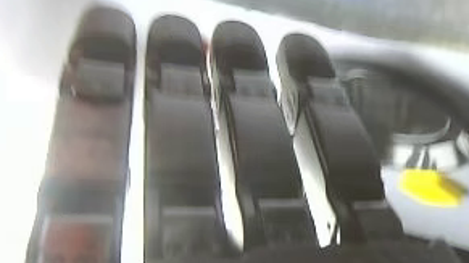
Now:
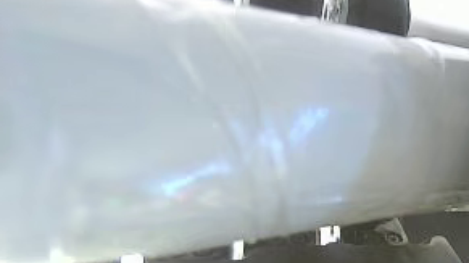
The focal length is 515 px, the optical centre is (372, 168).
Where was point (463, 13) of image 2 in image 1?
[456, 62]
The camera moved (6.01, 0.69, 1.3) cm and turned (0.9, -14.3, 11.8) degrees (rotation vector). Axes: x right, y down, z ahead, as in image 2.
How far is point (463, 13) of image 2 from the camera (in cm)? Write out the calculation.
Same point in image 1: (456, 62)
Lens distortion: small
Corrected for the turn = (456, 62) rotated by (-0.9, 14.3, -11.8) degrees = (570, 34)
Parallax in x = 570 - 463 = 107 px
Pixels from centre = 570 - 372 = 198 px
Depth = (focal length × move right - pixels from centre × move ahead) / parallax = (515 × 6.01 - 198 × 1.3) / 107 = (3095.15 - 257.4) / 107 = 2837.75 / 107 = 26.5 cm
